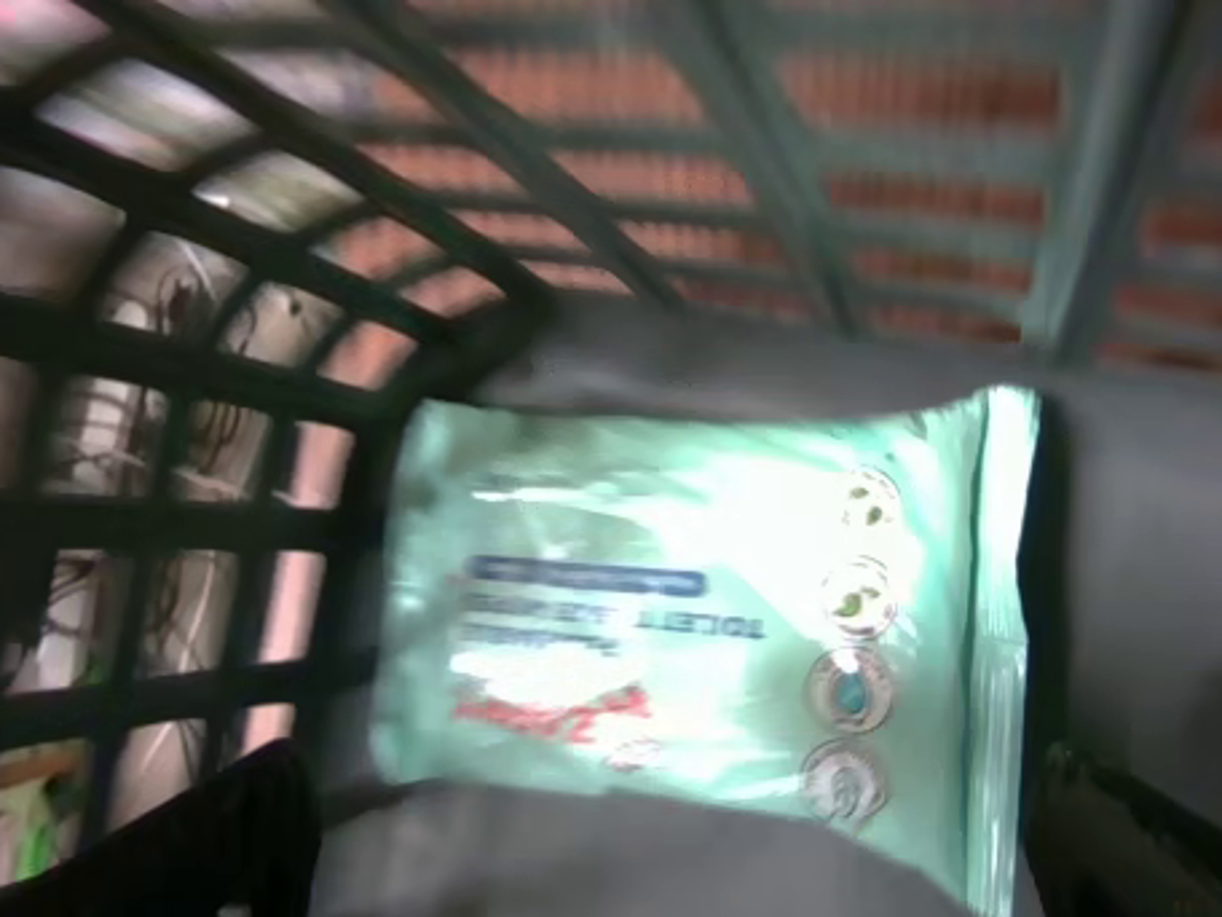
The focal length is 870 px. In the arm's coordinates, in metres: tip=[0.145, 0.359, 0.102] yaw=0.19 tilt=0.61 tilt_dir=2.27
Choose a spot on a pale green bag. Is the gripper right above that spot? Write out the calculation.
Pale green bag: pixel (703, 607)
Where the gripper would land: (771, 702)
Error right in the image ~ -0.012 m
Error up in the image ~ 0.017 m
Image right, in the arm's axes = (cos(yaw), sin(yaw)) = (cos(0.19), sin(0.19)) = (0.982, 0.189)
Image up, in the arm's axes = (-sin(yaw), cos(yaw)) = (-0.189, 0.982)
Move = error right * image right + error up * image up = -0.012 * (0.982, 0.189) + 0.017 * (-0.189, 0.982) = (-0.015, 0.014) m
Goal = tip + move = (0.145, 0.359) + (-0.015, 0.014) = (0.130, 0.373) m
Length of the move = sqrt((-0.015)**2 + 0.014**2) = 0.021 m
Lined up (within 0.02 m)? 0.021 >= 0.02, so no
